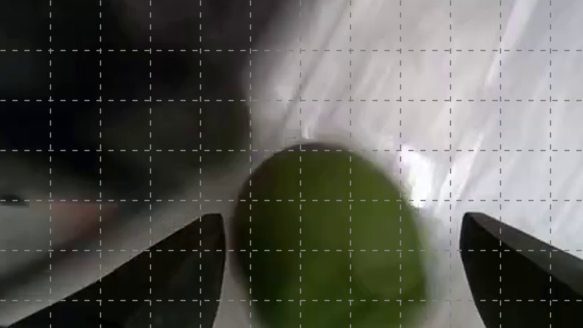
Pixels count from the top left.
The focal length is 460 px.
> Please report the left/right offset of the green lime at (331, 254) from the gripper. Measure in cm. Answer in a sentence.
Taken left-right from the claw, the green lime at (331, 254) is located 0.3 centimetres left.
